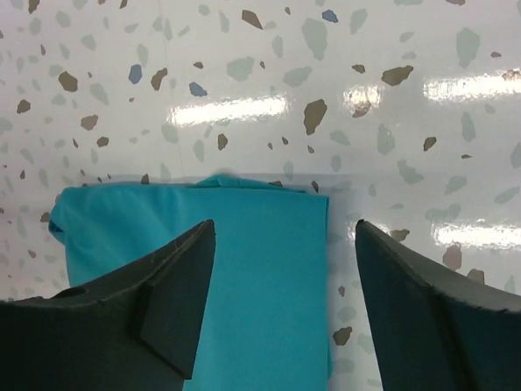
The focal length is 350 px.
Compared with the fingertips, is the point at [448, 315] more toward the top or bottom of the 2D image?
bottom
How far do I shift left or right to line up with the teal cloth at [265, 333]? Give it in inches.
left by 0.6in
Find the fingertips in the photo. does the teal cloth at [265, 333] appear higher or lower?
lower
